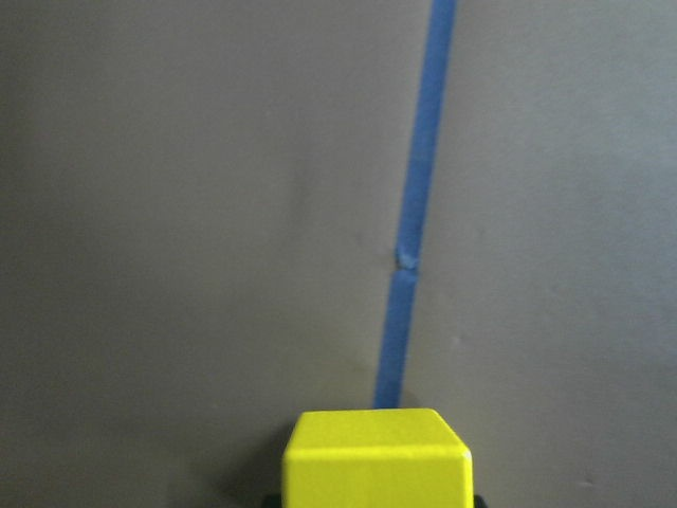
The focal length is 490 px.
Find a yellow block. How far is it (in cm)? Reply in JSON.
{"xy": [372, 457], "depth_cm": 13.3}
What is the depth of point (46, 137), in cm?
20.6
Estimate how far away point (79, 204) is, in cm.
20.3
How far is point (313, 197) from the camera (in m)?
0.21
